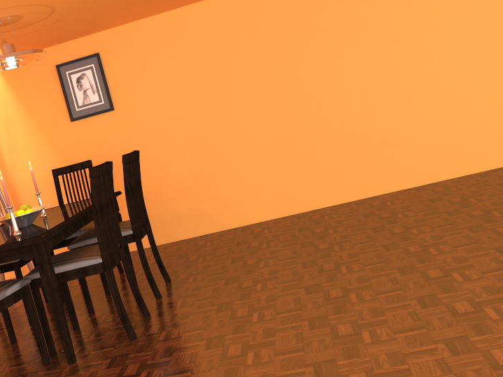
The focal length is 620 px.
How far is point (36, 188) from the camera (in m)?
3.502
